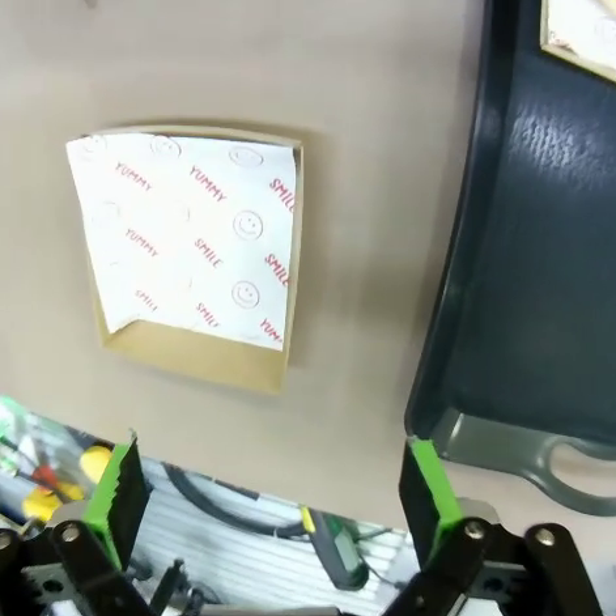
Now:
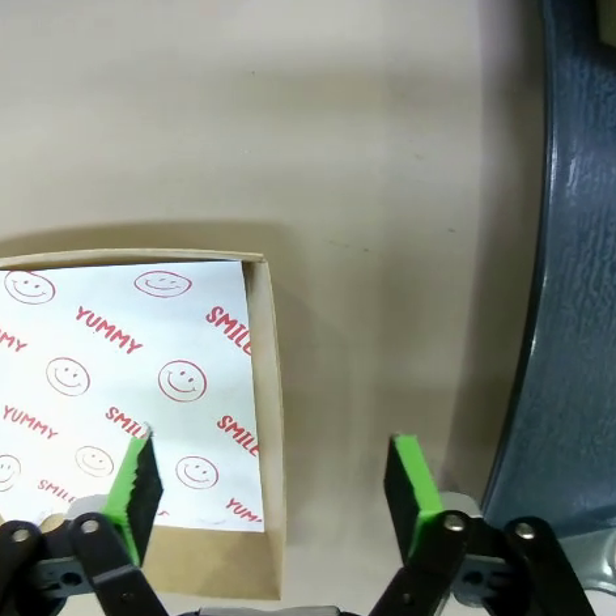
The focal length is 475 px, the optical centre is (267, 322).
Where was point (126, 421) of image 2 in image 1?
[206, 249]
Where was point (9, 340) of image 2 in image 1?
[143, 182]
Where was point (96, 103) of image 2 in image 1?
[222, 47]
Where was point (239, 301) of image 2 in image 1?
[291, 176]
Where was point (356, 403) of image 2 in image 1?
[357, 260]
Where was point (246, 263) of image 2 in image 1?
[296, 150]
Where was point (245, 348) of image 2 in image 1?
[290, 209]
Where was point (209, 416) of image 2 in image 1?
[261, 252]
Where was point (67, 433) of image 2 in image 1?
[164, 254]
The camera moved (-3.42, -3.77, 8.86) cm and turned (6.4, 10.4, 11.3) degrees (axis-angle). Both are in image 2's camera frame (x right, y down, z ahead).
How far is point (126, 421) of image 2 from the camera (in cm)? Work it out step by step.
In image 1: (206, 249)
Lens distortion: too large to triangulate
Depth ~ 17.3 cm
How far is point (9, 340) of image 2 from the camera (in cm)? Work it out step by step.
In image 1: (143, 182)
Lens distortion: too large to triangulate
Depth ~ 15.2 cm
